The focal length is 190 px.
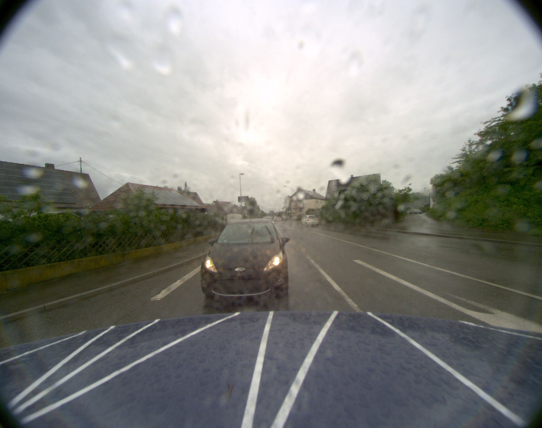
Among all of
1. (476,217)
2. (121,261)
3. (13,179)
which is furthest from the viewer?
(13,179)

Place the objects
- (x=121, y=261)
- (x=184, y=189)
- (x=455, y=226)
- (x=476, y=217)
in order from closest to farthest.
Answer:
(x=121, y=261), (x=476, y=217), (x=455, y=226), (x=184, y=189)

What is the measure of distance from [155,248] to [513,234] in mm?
17645

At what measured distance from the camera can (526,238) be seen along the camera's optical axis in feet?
31.2

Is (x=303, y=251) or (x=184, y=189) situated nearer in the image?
(x=303, y=251)

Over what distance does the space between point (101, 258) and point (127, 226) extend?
130 cm

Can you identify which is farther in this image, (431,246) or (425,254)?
(431,246)

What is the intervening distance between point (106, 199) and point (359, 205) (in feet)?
84.2

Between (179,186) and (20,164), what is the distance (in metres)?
29.8

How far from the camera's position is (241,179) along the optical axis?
92.8 feet

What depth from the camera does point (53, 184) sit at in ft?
70.8

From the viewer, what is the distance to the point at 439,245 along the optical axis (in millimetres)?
8791

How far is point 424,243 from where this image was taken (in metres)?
9.46

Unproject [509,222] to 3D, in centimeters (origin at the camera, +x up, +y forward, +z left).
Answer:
(-36, 1028, -1283)

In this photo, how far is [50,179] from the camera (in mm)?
21769

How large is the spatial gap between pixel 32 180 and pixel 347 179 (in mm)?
46439

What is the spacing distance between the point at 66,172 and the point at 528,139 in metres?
41.5

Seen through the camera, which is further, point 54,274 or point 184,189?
point 184,189

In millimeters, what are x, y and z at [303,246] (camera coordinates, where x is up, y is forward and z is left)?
(-1553, 9802, -1641)

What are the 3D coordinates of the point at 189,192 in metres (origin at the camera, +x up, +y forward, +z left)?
(5.56, 44.21, 19.21)

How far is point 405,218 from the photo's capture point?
76.3ft

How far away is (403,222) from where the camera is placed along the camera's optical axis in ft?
66.2

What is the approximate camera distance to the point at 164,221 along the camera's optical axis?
8.75 meters
